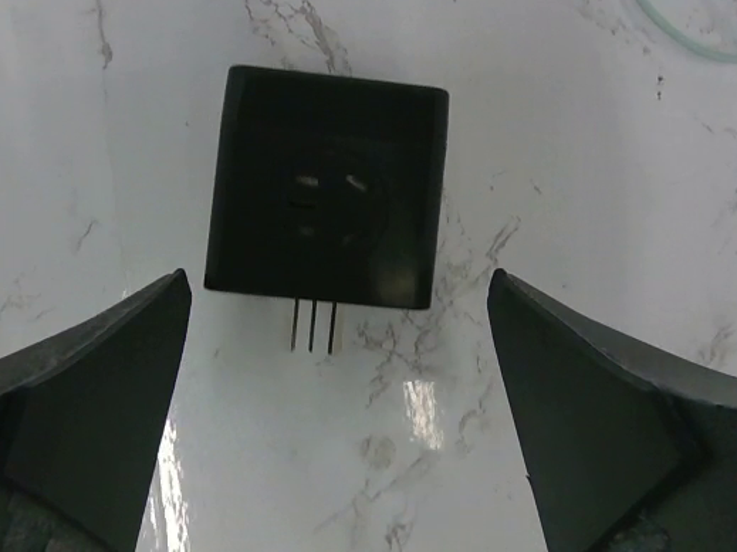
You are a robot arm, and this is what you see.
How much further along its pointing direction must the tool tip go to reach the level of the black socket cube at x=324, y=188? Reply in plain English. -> Ignoring sideways offset, the black socket cube at x=324, y=188 is ahead of the fingertips along the gripper's pointing direction by 0.6 in.
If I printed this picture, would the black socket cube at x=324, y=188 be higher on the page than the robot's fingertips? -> Yes.
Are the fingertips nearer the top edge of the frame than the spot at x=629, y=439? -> Yes.
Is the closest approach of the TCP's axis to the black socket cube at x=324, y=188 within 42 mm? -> yes
